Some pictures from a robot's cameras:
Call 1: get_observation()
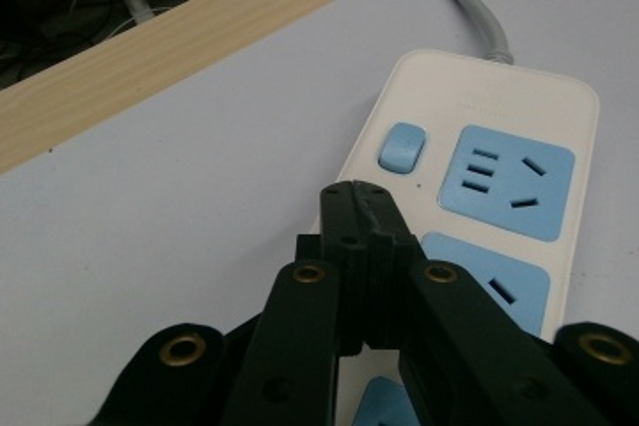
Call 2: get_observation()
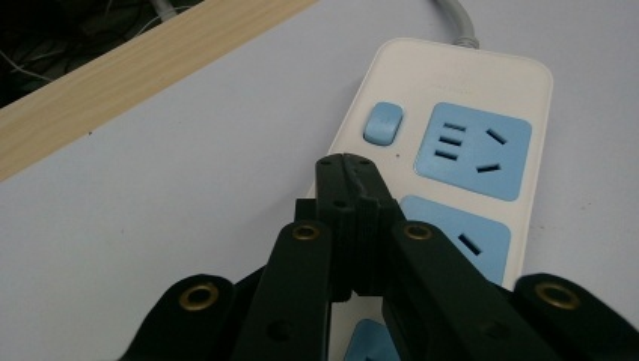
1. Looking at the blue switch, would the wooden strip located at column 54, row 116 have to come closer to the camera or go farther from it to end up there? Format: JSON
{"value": "closer"}
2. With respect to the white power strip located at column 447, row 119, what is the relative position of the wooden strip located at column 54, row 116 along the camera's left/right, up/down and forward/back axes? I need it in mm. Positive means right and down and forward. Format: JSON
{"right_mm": -235, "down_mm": -22, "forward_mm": 105}
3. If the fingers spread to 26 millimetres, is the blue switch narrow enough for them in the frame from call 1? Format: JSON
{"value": true}
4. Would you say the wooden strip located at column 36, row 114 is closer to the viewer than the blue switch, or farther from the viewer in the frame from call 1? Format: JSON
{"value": "farther"}
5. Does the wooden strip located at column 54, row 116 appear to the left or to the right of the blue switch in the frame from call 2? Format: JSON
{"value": "left"}
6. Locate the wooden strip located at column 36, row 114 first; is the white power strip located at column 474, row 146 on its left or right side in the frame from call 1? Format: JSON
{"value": "right"}
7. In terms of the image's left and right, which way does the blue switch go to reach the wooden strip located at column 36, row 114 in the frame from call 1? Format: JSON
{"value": "left"}
